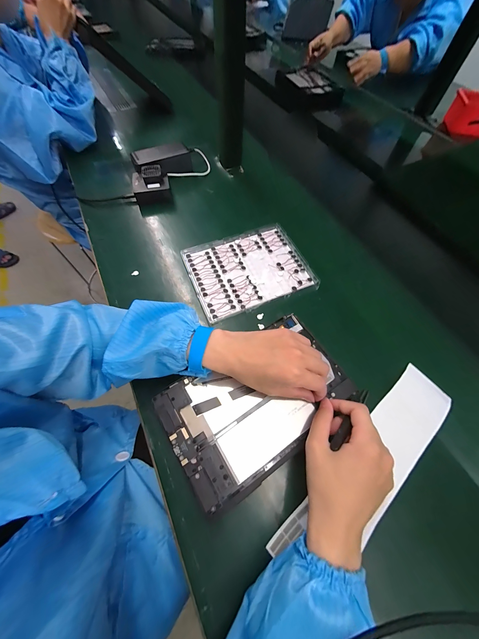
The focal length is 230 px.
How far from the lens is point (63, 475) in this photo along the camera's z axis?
20.7cm

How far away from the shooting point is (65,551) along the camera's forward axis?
0.739ft

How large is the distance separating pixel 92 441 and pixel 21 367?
0.21 metres

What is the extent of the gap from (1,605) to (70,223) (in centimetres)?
99.6

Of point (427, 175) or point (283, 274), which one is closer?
point (283, 274)

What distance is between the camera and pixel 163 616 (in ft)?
1.17

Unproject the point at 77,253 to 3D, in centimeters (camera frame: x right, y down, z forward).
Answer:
(-89.0, -36.2, 128.6)

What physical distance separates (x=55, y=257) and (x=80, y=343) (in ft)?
5.10

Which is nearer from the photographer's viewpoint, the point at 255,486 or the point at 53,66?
the point at 255,486

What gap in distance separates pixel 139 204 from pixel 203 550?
59.8cm

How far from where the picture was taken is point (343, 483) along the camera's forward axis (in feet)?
0.75

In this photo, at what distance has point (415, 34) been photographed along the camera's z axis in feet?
2.57

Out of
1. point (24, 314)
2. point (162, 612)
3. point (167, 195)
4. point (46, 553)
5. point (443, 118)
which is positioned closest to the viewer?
point (46, 553)

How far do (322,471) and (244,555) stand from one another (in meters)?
0.13

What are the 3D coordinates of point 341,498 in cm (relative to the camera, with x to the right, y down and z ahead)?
(9.8, 17.2, 22.4)

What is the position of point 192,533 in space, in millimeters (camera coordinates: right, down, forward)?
(-52, 240, 262)

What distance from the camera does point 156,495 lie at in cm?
37.4

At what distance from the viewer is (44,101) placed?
0.56m

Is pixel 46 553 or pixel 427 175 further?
pixel 427 175

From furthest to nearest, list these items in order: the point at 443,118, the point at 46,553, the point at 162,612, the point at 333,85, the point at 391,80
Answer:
the point at 391,80, the point at 333,85, the point at 443,118, the point at 162,612, the point at 46,553

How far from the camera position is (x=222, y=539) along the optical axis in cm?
25.9

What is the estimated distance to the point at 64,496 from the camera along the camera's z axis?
189mm

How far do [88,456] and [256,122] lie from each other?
4.295 ft
